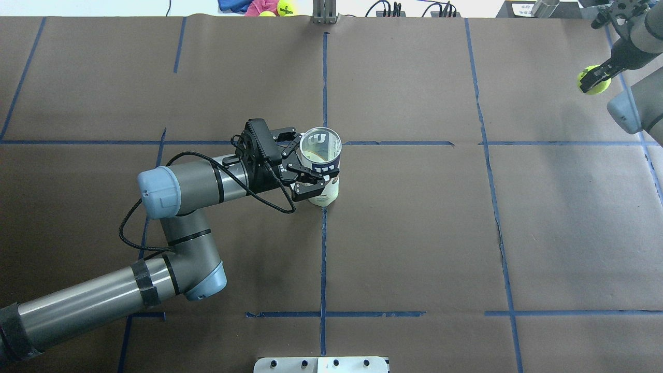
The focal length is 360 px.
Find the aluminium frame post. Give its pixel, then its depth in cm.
(324, 11), 99.0 cm
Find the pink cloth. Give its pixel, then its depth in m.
(256, 7), 1.159 m
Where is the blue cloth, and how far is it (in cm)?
(240, 5), 117.2 cm
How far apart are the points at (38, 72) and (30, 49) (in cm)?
7.9
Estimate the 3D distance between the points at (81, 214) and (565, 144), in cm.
116.6
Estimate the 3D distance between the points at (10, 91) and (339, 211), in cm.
90.6
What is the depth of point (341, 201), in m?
0.850
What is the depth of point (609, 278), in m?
0.790
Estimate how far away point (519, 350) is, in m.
0.734
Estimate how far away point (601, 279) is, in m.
0.789
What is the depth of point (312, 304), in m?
0.761
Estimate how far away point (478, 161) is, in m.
0.887
